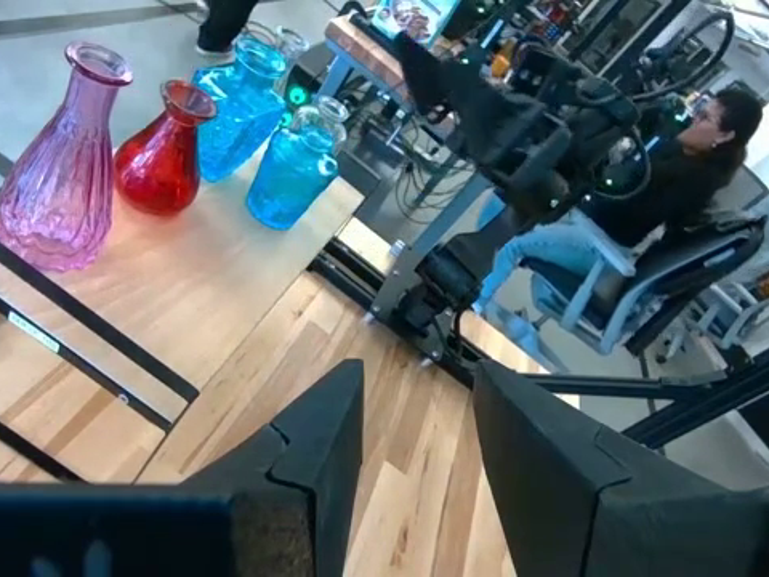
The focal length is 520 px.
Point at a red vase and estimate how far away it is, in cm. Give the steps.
Pixel: (157, 157)
Edges: (147, 210), (178, 81)
Size in the image = √((178 - 147)² + (210 - 81)²) = 133 px
Actual size ≈ 10.5 cm
Depth = focal length × actual size / size in the image = 520 × 10.5 / 133 = 41.1 cm
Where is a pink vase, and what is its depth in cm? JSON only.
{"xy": [53, 197], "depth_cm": 31.8}
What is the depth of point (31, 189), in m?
0.315
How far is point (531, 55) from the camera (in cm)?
44.7
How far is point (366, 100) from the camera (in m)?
2.780
